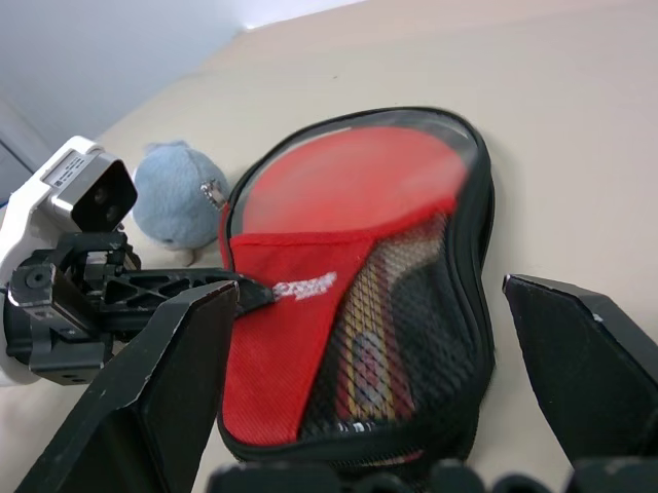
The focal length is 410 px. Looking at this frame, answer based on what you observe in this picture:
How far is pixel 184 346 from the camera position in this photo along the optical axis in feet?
0.232

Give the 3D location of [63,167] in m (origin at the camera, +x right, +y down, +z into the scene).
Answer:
(-0.125, -0.037, 0.193)

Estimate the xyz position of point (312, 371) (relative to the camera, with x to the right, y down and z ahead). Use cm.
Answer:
(-0.5, 5.1, 16.3)

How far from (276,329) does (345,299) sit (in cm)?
3.4

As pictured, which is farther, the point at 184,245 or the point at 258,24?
the point at 258,24

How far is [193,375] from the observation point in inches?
2.90

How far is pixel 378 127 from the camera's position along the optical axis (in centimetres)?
27.0

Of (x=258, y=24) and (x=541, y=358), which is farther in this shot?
(x=258, y=24)

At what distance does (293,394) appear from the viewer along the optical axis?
15.9 cm

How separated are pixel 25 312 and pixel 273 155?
190 mm

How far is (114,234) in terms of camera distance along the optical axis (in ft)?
0.611

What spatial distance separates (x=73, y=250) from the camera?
174 millimetres

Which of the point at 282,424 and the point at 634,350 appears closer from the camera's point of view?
the point at 634,350

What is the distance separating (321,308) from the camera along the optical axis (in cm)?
18.4

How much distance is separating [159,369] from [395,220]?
15.9 centimetres

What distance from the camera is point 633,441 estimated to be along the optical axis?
6.2cm

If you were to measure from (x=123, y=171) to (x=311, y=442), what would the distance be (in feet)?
0.533
